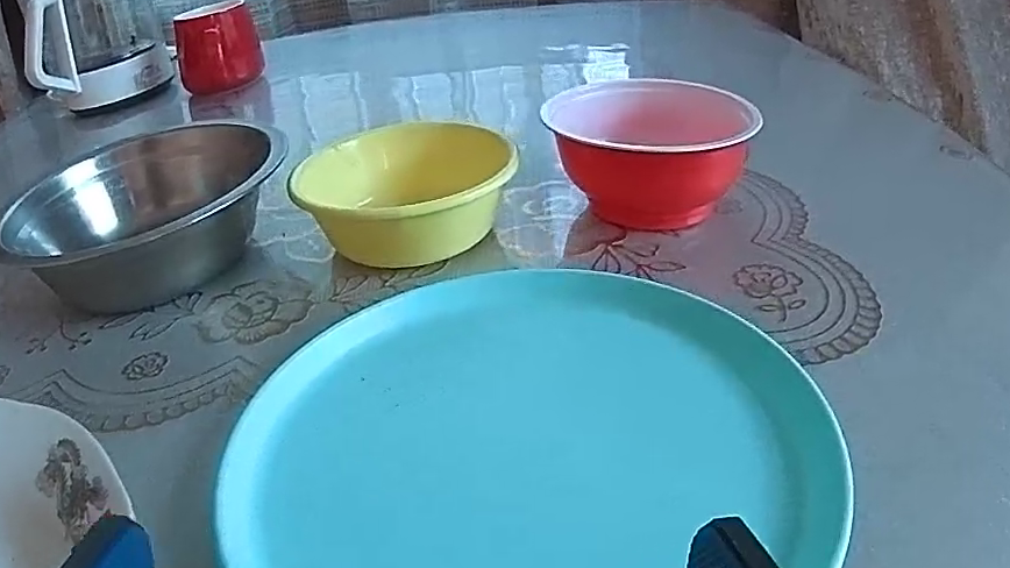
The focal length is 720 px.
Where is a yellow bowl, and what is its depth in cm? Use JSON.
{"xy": [398, 168], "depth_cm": 40.1}
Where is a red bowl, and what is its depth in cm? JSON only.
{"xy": [651, 151], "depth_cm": 30.4}
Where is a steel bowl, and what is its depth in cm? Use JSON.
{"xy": [178, 231], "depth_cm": 30.4}
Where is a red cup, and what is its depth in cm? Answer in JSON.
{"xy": [217, 41], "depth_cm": 66.0}
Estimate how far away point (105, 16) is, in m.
0.699
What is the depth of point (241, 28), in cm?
67.5
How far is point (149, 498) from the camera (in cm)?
23.9
